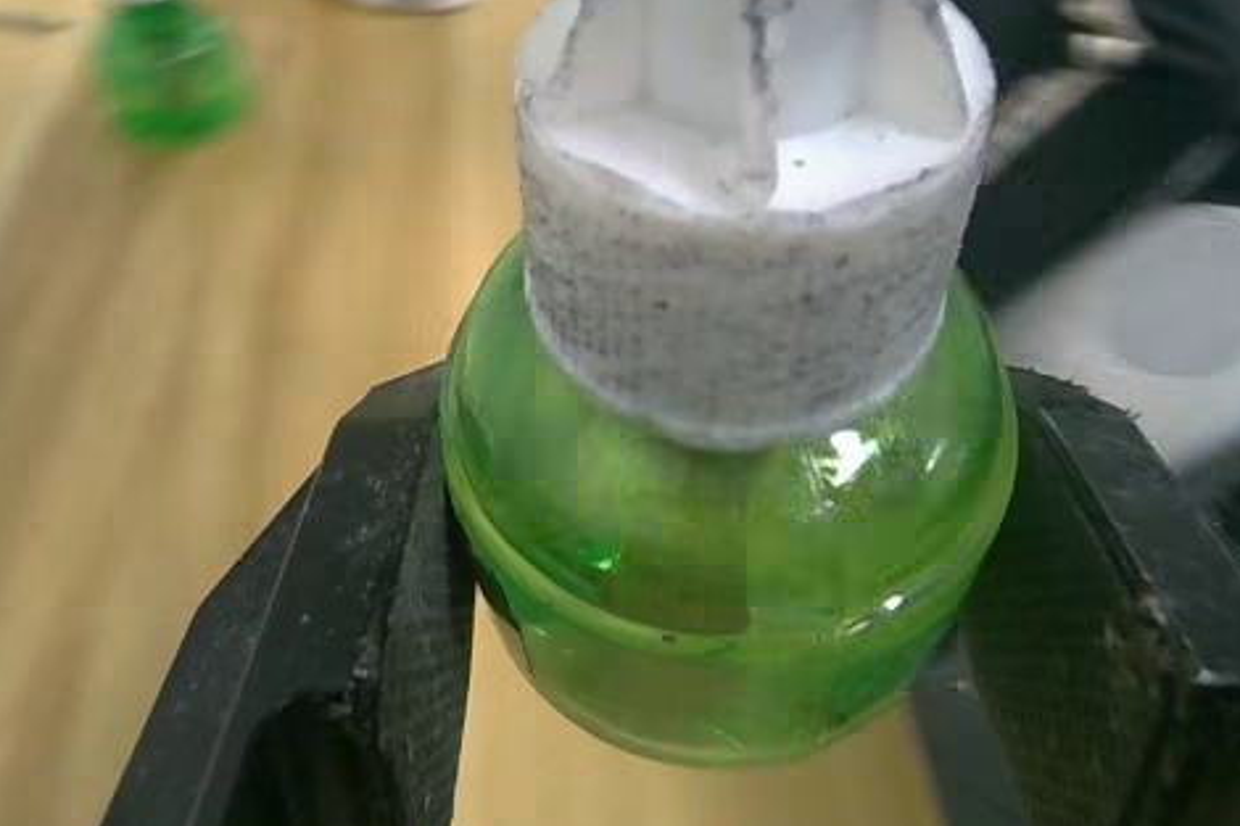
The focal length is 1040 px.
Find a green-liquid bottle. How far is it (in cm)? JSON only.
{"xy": [721, 608], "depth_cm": 6.3}
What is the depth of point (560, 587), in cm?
6.6
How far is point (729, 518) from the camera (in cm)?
6.2
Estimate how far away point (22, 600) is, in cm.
21.7
